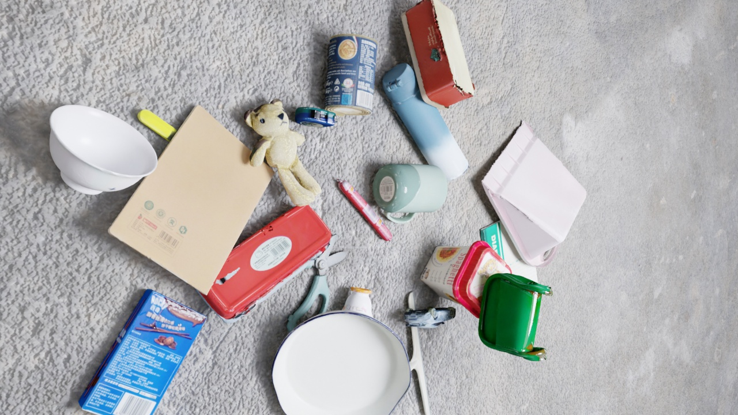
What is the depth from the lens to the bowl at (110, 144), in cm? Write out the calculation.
Edge pixels: (49, 149), (154, 149)
Real size across the view ≈ 12.0 cm
Size in the image = 154 - 49 = 105 px
Focal length ≈ 530 px
Depth = focal length · real size / size in the image = 530 · 12.0 / 105 = 60.6 cm
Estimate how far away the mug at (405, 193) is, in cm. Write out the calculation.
Edge pixels: (372, 192), (447, 192)
Real size across the view ≈ 12.8 cm
Size in the image = 447 - 372 = 75 px
Depth = focal length · real size / size in the image = 530 · 12.8 / 75 = 90.5 cm
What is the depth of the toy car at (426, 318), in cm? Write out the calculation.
Edge pixels: (404, 318), (455, 316)
Real size across the view ≈ 9.0 cm
Size in the image = √((455 - 404)² + (318 - 316)²) = 51 px
Depth = focal length · real size / size in the image = 530 · 9.0 / 51 = 93.5 cm
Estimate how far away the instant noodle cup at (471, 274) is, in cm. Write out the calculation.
Edge pixels: (423, 269), (480, 312)
Real size across the view ≈ 12.8 cm
Size in the image = √((480 - 423)² + (312 - 269)²) = 71 px
Depth = focal length · real size / size in the image = 530 · 12.8 / 71 = 95.5 cm
